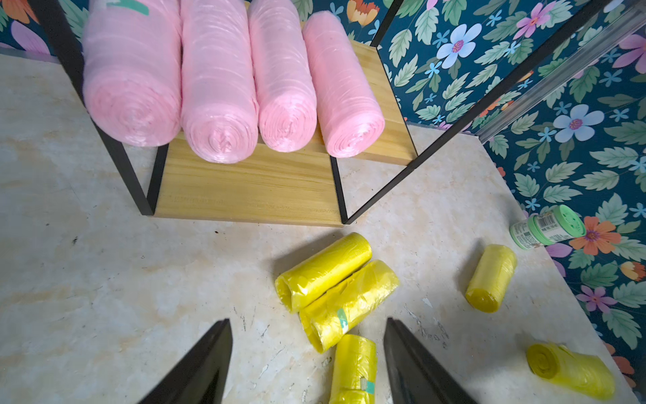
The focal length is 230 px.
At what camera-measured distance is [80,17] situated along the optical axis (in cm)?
33.4

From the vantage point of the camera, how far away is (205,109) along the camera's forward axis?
0.127 m

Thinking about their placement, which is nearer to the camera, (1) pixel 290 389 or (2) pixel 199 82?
(2) pixel 199 82

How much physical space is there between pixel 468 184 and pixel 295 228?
20.22 inches

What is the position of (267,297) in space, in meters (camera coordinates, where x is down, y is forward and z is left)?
(0.118, 0.302, 0.059)

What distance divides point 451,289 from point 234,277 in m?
0.387

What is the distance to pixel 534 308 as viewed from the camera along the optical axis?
473mm

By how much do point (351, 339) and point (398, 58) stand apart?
0.529m

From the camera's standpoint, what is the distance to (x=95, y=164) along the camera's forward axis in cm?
30.1

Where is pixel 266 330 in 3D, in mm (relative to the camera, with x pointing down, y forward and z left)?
(150, 284, 57)

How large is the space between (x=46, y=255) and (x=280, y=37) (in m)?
0.323

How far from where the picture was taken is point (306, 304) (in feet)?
0.916

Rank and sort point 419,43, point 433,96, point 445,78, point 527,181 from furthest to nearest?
point 527,181, point 433,96, point 445,78, point 419,43

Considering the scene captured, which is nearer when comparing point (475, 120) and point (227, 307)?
point (227, 307)

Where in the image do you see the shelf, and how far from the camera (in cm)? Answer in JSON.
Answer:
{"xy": [245, 188], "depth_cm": 35.1}

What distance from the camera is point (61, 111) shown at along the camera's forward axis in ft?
1.037

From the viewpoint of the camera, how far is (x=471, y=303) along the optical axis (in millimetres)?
415

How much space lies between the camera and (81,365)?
0.711 ft
